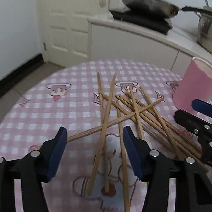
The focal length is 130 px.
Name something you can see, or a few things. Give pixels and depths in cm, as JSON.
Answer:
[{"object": "white counter", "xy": [166, 41], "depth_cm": 39.1}, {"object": "wok", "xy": [148, 3], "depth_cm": 39.6}, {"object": "tall pink cup", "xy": [196, 91], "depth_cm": 20.5}, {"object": "white door", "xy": [69, 20], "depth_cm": 98.5}, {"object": "pink checked tablecloth", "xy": [44, 118], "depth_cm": 20.6}]

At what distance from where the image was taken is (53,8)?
927mm

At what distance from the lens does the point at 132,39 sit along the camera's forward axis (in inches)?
17.54

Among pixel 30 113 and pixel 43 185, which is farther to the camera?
pixel 30 113

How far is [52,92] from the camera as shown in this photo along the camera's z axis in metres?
0.247

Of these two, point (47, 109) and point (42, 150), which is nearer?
point (42, 150)

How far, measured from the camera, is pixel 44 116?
208 millimetres

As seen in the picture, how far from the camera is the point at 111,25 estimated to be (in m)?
0.441

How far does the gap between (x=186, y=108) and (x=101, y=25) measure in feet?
1.456

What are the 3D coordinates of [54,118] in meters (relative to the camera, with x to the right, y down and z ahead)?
(-0.087, 0.023, 0.208)

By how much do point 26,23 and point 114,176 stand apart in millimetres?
1591

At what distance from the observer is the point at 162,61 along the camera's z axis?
1.485ft

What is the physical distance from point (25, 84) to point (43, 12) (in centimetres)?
83.4

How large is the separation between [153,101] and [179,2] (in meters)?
0.813

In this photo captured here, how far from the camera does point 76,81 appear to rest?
0.276 metres

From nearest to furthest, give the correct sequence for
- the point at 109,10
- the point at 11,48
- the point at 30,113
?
1. the point at 30,113
2. the point at 109,10
3. the point at 11,48

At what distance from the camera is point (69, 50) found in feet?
4.079

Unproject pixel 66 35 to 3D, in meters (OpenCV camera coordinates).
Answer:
(-0.391, -0.713, 1.120)
